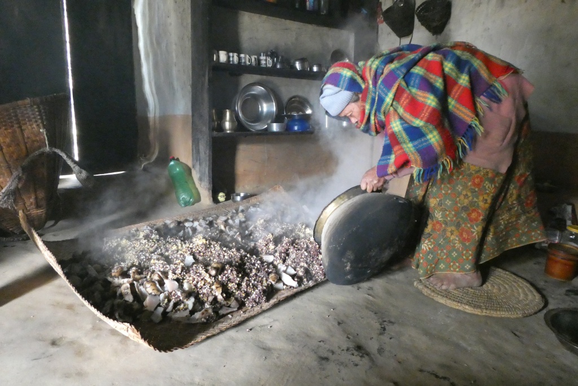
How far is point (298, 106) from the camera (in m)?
3.453
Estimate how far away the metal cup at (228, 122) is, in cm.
287.7
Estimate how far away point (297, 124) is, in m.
3.154
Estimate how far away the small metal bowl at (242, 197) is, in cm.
303.9
